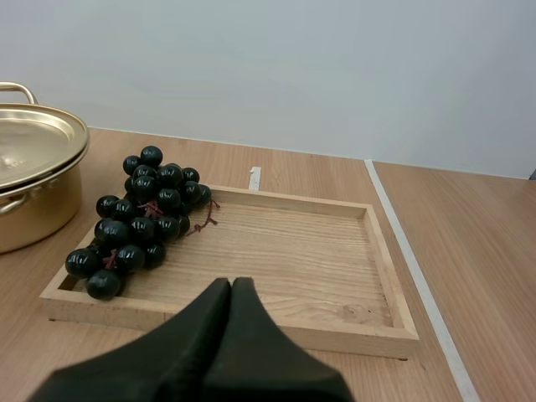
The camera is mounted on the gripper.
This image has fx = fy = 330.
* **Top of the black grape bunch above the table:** 6.2cm.
